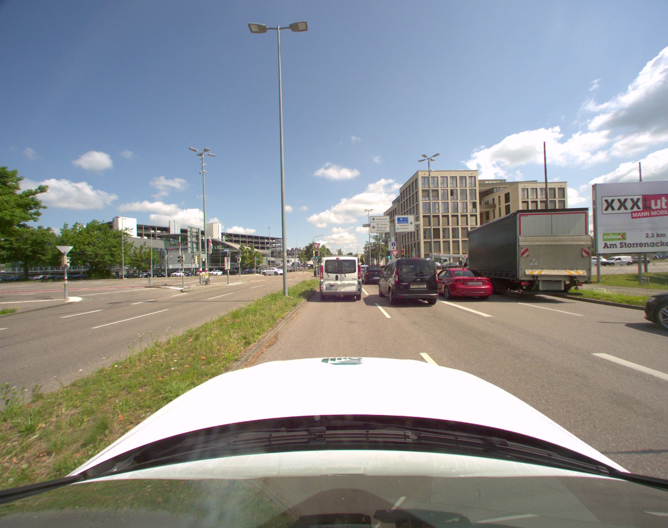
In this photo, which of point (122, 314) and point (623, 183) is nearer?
point (122, 314)

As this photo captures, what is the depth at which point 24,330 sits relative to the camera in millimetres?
7355

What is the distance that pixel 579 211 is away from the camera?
9949 mm

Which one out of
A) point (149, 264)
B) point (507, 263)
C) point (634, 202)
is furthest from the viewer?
point (149, 264)

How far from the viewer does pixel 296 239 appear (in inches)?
2567

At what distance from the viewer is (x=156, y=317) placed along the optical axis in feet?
27.5

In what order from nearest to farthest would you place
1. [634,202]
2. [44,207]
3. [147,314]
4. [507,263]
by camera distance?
[147,314] < [507,263] < [634,202] < [44,207]

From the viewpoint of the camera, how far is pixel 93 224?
5175 centimetres

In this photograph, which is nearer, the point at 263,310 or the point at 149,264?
the point at 263,310

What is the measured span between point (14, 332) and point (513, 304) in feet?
53.1

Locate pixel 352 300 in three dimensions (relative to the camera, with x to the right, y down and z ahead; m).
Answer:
(0.63, 1.67, 11.05)

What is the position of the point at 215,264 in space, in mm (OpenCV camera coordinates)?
(-35103, 436, 71049)

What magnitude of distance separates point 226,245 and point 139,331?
235 ft

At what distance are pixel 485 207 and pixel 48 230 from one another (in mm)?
112222

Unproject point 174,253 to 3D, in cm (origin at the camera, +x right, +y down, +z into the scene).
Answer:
(-4692, -266, 7129)

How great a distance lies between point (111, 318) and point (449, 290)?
42.6 ft

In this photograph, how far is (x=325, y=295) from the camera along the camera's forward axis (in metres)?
11.2

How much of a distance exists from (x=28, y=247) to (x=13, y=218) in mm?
48112

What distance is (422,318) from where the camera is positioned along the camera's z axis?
719cm

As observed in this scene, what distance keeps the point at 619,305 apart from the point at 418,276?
7.25 m

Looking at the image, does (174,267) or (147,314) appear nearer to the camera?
(147,314)

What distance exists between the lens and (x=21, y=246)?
48453mm

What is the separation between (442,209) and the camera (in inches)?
2696
